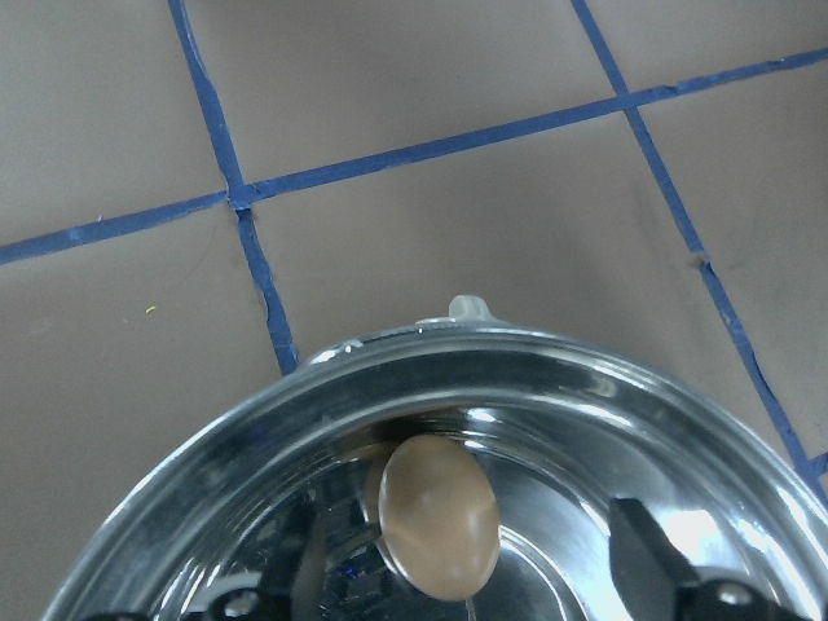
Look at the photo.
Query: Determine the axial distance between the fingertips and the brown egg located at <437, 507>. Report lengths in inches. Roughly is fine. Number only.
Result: 2
